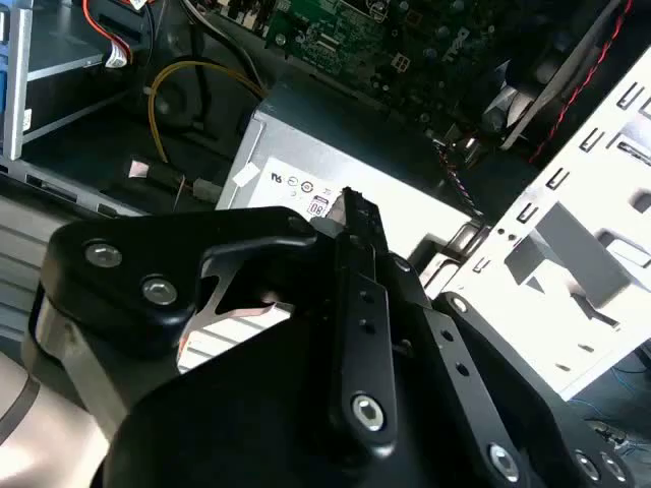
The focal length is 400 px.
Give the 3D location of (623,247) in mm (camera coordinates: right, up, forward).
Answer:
(294, -7, 392)

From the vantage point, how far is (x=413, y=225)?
228 millimetres

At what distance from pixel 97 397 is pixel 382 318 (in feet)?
0.190

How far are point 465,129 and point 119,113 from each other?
0.921ft

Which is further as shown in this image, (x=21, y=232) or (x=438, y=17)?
(x=438, y=17)

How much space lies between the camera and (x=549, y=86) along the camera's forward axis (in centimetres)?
18.6

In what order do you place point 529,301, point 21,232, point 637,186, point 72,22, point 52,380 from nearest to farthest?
point 52,380 < point 21,232 < point 72,22 < point 637,186 < point 529,301

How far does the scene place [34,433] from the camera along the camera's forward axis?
0.379m

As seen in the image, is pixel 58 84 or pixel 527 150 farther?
pixel 58 84

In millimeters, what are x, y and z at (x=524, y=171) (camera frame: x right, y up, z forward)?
(105, 36, 210)

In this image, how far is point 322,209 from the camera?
0.226 meters

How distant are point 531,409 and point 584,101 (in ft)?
0.509

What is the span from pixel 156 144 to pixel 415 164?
7.95 inches

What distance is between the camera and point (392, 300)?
0.114 m

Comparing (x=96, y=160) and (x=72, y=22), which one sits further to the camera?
(x=72, y=22)

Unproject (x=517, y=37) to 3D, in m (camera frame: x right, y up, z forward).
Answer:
(0.119, 0.126, 0.246)

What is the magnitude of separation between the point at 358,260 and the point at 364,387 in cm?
4.9

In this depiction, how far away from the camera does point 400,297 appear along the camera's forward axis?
11.1 centimetres

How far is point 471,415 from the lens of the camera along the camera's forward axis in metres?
0.072

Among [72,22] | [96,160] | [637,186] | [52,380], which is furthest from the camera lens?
[637,186]

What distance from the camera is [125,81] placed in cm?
31.4

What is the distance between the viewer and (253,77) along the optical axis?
31.5cm

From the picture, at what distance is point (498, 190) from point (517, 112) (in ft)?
0.141
